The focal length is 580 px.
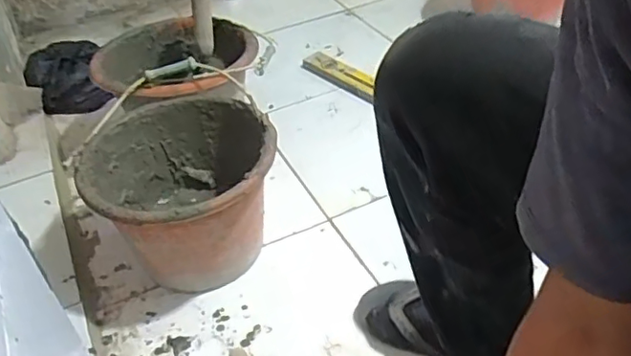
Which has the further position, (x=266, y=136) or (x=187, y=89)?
(x=187, y=89)

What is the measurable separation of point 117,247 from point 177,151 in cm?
18.1

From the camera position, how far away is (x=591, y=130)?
27.9 centimetres

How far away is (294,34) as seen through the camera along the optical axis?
4.893 ft

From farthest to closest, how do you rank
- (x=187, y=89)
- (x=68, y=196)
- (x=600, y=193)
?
(x=68, y=196)
(x=187, y=89)
(x=600, y=193)

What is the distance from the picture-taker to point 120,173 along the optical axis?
873mm

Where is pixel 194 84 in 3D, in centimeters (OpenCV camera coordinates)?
(-19.5, -15.1, 94.2)

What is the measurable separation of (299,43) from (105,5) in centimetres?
57.7

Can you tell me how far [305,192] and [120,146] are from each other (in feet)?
0.977

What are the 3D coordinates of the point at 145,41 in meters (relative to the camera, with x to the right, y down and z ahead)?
(-0.332, -0.267, 1.142)

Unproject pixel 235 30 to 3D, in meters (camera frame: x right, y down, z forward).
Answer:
(-0.152, -0.282, 1.113)

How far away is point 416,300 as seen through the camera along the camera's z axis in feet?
2.439

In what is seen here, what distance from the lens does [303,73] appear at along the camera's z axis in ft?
4.568

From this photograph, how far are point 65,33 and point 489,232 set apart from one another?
4.778 feet

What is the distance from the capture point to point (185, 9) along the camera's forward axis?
1.743 m

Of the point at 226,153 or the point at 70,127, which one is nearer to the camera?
the point at 226,153

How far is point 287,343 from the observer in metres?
0.771

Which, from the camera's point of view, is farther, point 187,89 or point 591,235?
point 187,89

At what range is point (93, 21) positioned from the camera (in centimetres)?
160.8

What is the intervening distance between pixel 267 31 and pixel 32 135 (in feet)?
2.096

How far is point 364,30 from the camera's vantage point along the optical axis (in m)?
1.509

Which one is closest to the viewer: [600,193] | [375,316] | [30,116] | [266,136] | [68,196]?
[600,193]

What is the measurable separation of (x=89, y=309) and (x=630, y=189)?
765mm
